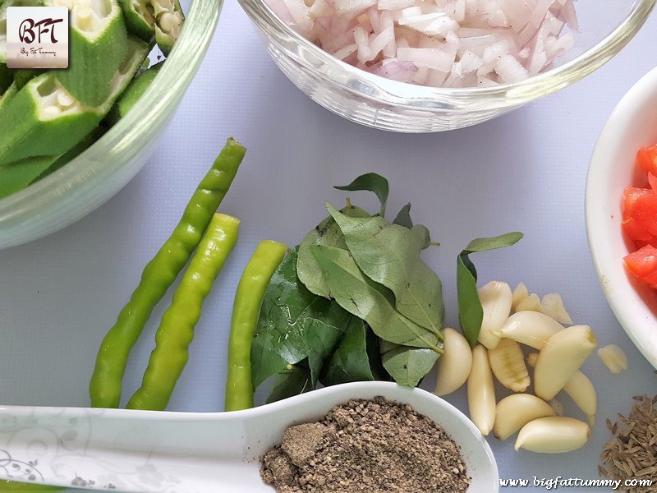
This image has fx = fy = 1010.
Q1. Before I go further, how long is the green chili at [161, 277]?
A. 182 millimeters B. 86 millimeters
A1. B

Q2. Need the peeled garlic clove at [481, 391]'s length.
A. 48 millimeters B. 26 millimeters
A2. B

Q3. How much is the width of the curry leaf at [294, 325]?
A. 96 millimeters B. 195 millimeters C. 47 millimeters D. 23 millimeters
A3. D

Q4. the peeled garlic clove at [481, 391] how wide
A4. 8 millimeters.

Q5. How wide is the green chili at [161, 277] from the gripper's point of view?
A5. 8 millimeters.

